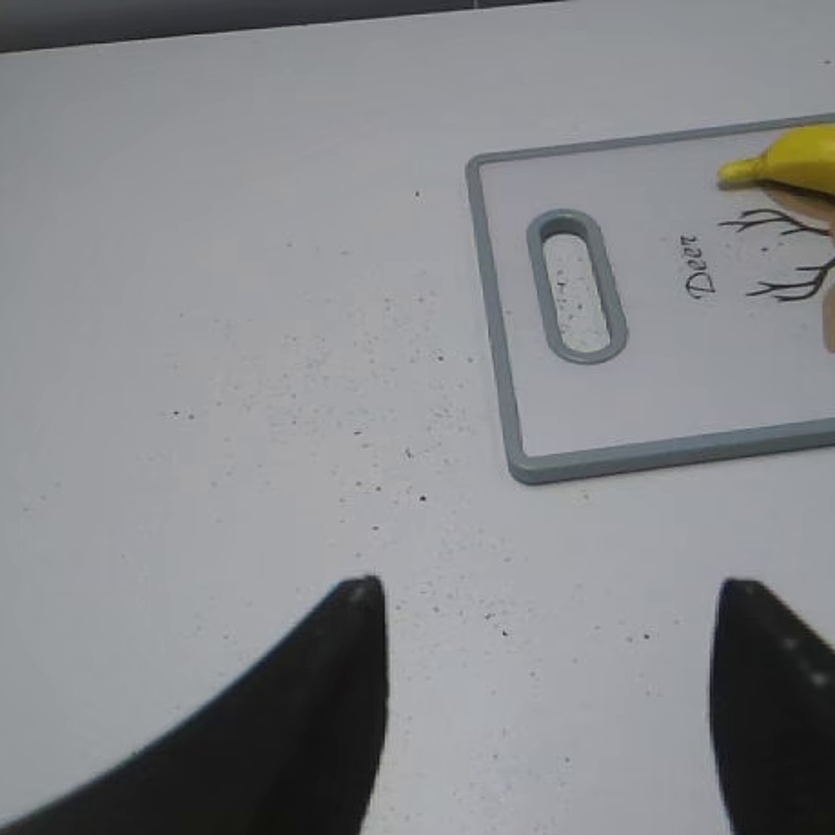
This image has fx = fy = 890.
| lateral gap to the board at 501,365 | Left 0.8 inches. |
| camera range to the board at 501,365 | 17.0 inches. |
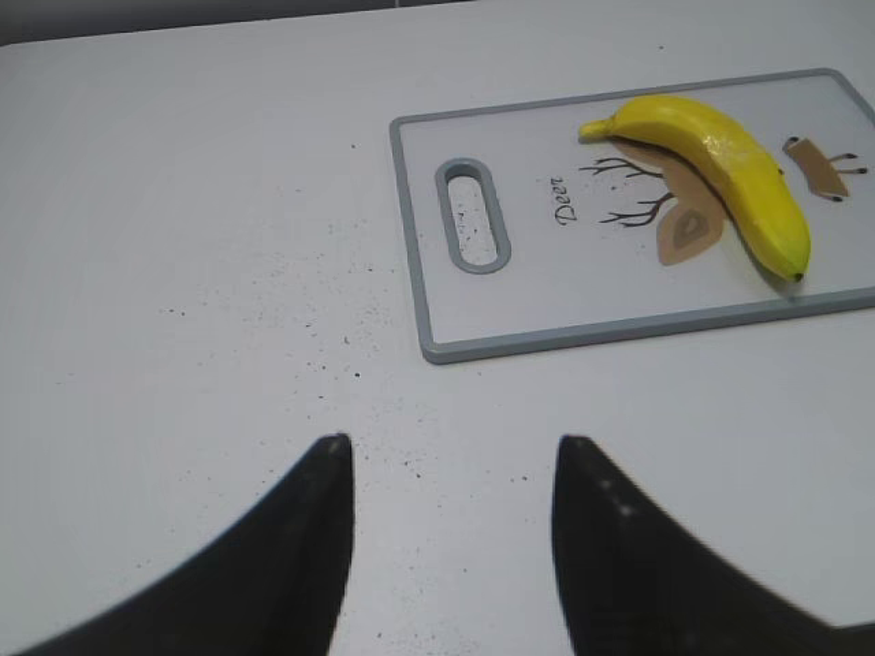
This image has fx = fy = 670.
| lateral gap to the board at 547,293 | Right 2.4 inches. |
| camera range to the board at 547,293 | 16.4 inches. |
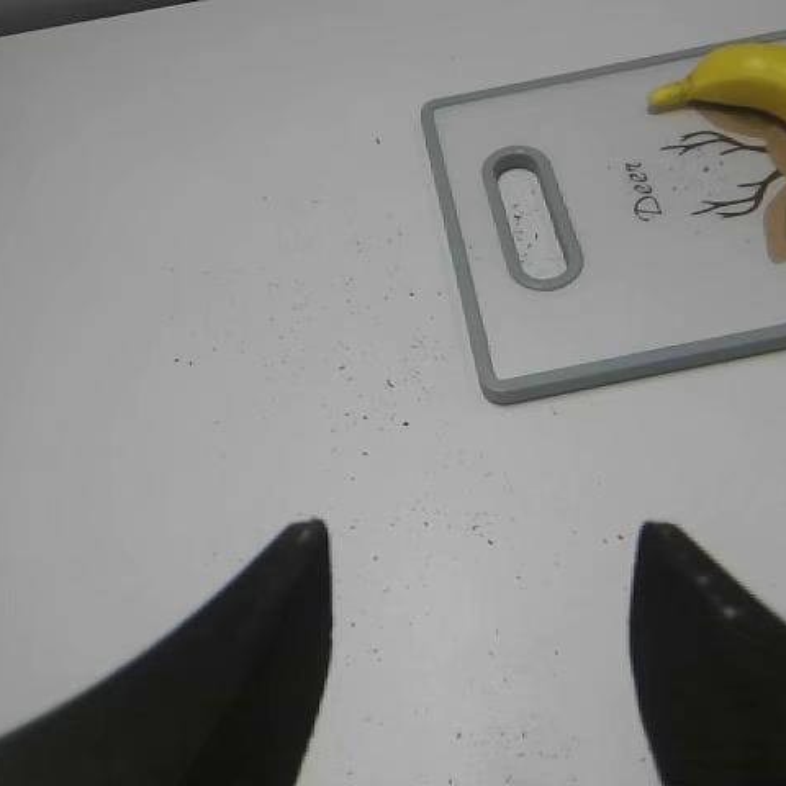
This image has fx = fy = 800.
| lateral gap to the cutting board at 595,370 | Right 2.3 inches. |
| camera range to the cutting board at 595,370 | 15.1 inches. |
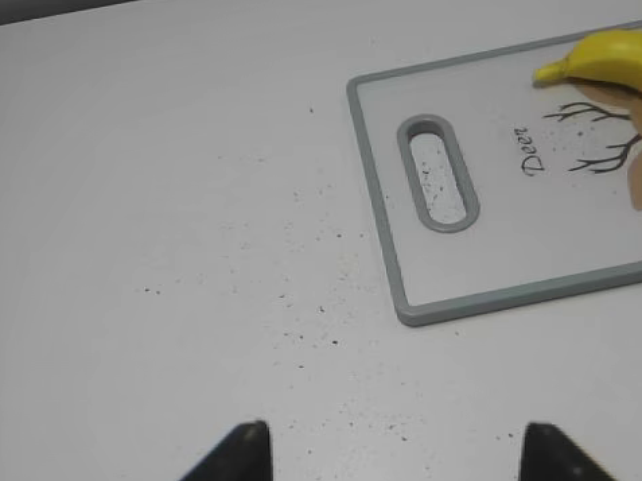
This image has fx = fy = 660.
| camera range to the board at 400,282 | 15.8 inches. |
